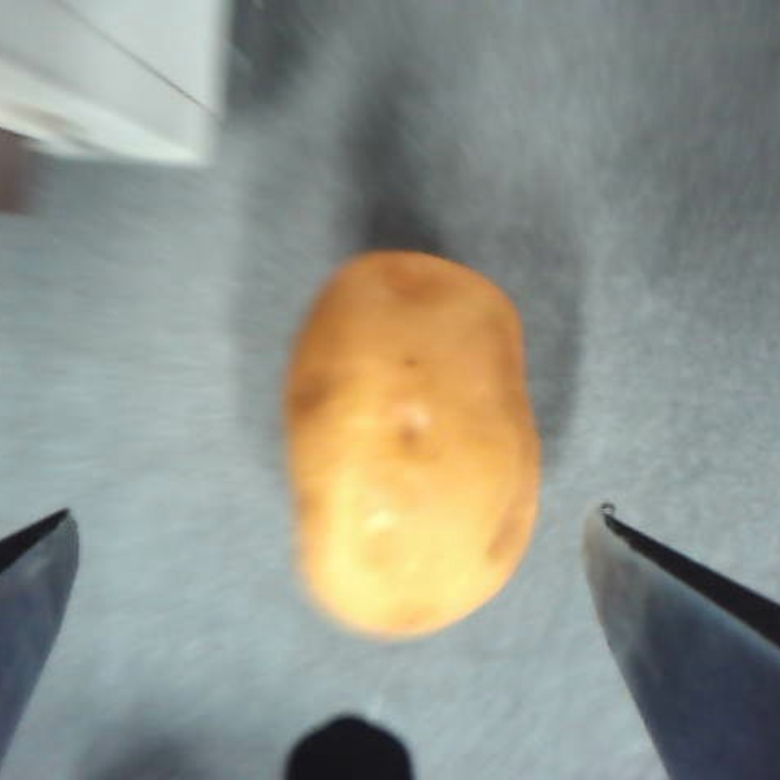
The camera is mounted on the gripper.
i need the depth for the orange-brown potato
Roughly is fine.
=> 15 centimetres.
How long is the orange-brown potato please? Roughly is fine.
=> 9 centimetres.
Edge to edge, how wide is the orange-brown potato? Roughly is fine.
=> 6 centimetres.
